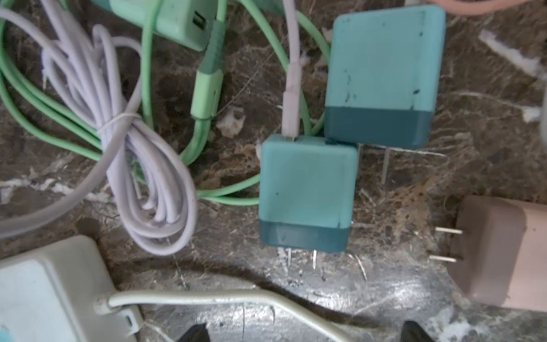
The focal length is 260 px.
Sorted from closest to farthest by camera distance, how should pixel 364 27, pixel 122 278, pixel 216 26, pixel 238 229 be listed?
pixel 364 27 → pixel 216 26 → pixel 238 229 → pixel 122 278

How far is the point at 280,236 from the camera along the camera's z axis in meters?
0.12

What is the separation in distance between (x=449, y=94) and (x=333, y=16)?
2.51 inches

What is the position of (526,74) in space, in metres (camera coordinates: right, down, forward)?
(0.113, -0.040, 0.106)

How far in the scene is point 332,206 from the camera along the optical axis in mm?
108

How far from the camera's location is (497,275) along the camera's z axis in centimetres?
9.5

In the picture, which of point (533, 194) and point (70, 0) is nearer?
point (533, 194)

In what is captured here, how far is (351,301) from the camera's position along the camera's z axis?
14.0 cm

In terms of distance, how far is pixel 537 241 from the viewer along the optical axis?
0.297 ft

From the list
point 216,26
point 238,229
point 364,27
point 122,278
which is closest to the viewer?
point 364,27

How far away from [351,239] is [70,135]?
170 millimetres

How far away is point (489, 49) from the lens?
109 millimetres

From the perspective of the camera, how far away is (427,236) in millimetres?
126

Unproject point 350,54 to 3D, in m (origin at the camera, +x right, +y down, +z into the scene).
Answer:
(0.030, -0.041, 0.100)

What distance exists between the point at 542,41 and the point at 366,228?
0.359 feet

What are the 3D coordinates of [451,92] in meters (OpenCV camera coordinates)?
(0.083, -0.034, 0.115)

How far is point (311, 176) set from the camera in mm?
109

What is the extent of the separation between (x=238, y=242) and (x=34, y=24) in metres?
0.16

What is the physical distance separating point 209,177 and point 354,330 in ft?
0.38

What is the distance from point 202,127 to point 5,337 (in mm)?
156

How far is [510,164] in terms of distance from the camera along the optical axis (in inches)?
4.41

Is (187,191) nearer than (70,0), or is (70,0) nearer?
(187,191)

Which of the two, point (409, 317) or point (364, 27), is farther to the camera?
point (409, 317)
